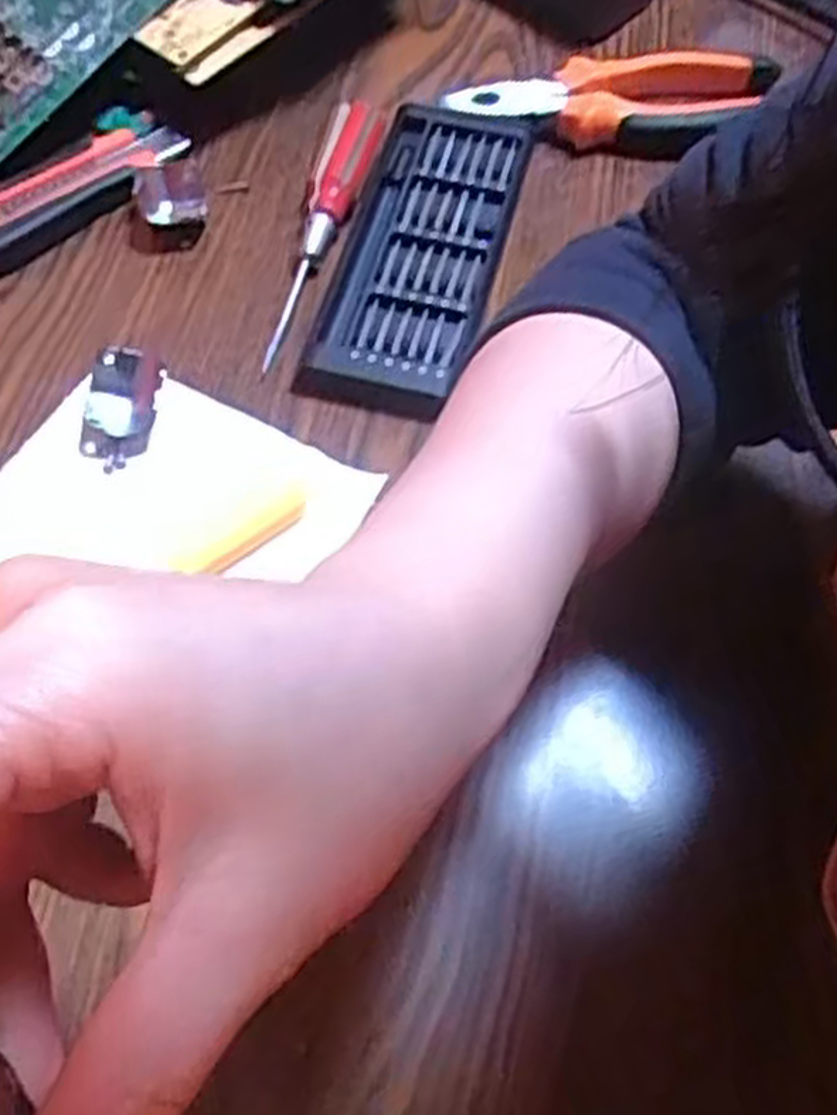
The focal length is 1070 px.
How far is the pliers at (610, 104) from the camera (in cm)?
51.2
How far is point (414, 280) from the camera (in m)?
0.46
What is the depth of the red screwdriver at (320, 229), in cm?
47.1
